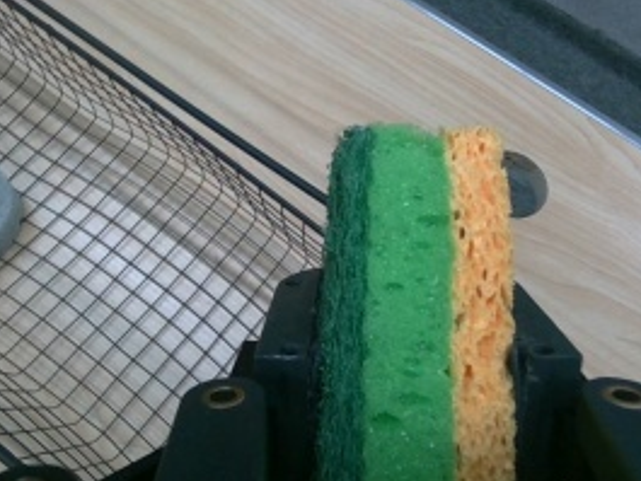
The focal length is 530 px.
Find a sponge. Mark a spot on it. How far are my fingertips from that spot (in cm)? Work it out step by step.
Where the fingertips would meet: at (391, 308), depth ≈ 11.2 cm
Sponge: at (417, 474), depth ≈ 6.7 cm
Ahead = object depth - fingertip depth = 6.7 - 11.2 = -4.5 cm
Right of the fingertips ≈ 0.0 cm
Down from the fingertips ≈ 1.9 cm
Distance = √(ahead² + right² + down²) = √((-4.5)² + 0.0² + 1.9²) = 4.9 cm
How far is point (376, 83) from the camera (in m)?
0.35
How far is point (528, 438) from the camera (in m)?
0.08
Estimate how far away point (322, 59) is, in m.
0.36
